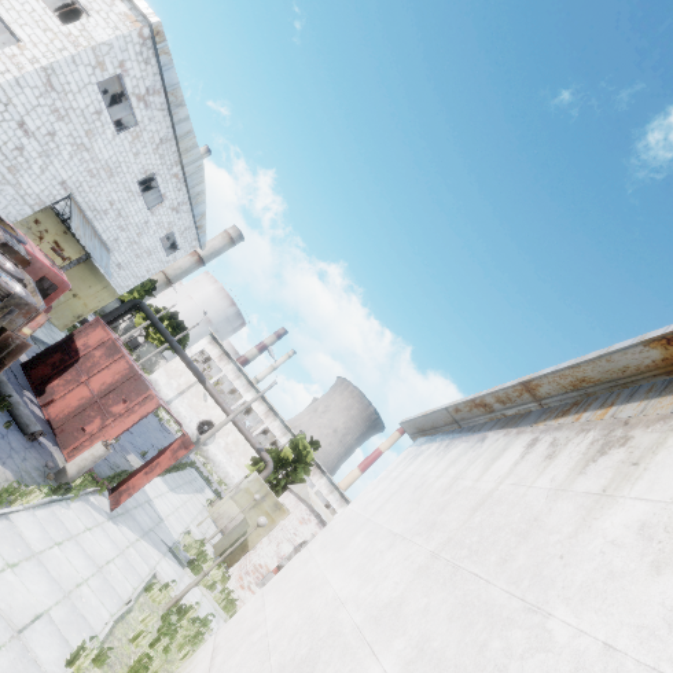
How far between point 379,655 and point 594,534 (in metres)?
2.71

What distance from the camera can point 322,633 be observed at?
20.5 ft

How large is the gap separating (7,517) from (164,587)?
190 inches

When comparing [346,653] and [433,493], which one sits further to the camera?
[433,493]

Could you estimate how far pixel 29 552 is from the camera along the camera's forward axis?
8686 millimetres

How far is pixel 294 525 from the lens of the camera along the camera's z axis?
20041 millimetres

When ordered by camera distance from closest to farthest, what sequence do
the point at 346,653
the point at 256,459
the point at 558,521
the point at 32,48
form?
the point at 558,521
the point at 346,653
the point at 32,48
the point at 256,459

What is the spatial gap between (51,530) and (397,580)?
829 centimetres

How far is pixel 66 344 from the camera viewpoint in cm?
1683

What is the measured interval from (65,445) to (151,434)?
745 inches

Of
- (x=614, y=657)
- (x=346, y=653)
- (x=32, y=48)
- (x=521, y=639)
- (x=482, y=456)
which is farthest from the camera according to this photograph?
(x=32, y=48)

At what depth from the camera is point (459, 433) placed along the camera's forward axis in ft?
31.9

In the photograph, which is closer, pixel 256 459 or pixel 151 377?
pixel 256 459

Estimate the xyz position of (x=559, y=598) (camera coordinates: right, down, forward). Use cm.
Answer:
(193, 226, 367)

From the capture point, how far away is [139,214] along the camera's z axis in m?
26.1

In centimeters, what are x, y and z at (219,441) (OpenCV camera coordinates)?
(-1374, 1243, 5218)

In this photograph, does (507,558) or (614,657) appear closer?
(614,657)

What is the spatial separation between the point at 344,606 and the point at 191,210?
2767cm

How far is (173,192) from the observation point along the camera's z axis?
2655cm

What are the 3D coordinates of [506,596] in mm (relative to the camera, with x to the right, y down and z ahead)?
(1659, 2540, 4170)

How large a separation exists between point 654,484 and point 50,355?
1850 cm

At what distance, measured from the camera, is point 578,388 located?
21.7 ft

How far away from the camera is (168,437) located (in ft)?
128
